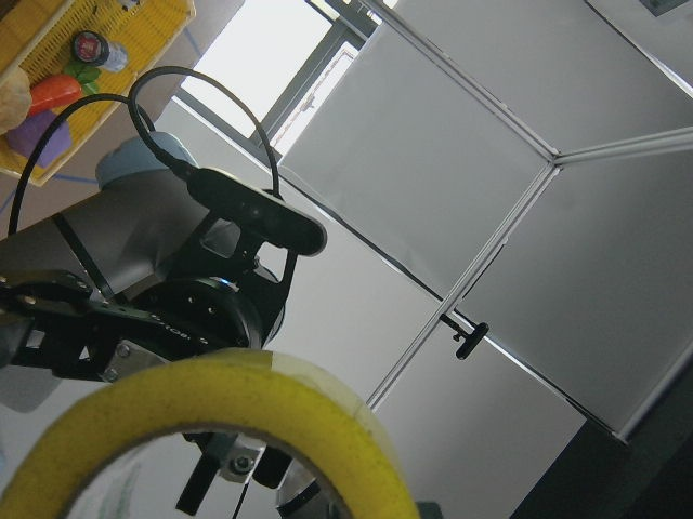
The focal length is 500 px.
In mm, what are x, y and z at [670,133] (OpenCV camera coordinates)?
(617, -244, 952)

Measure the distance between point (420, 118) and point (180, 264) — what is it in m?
2.446

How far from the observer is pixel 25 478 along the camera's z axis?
4.40 inches

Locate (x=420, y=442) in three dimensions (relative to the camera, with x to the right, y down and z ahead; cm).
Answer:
(38.6, 94.5, 261.8)

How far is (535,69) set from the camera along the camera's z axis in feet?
8.607

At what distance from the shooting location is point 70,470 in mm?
112

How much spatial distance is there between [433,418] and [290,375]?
2.671 metres

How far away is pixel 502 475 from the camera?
268.1 cm

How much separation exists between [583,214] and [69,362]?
9.377 feet

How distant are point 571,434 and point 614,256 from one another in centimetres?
99.0

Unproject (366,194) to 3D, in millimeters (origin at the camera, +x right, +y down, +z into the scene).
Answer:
(103, -349, 2588)

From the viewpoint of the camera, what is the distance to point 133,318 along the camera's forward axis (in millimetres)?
224

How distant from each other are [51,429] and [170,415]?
0.028 meters

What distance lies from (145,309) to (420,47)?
4.027 ft

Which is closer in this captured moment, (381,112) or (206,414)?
(206,414)

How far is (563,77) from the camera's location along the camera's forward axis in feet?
8.662

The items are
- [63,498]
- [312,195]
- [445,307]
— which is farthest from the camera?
[312,195]

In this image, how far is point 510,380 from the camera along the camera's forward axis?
8.719 ft

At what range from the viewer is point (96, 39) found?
2.353 feet

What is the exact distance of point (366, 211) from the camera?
2.594 meters

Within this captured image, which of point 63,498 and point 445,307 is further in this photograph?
point 445,307

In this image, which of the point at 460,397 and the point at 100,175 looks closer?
the point at 100,175

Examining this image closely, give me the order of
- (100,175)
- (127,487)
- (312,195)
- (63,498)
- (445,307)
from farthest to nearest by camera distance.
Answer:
(312,195) > (445,307) > (100,175) > (127,487) > (63,498)
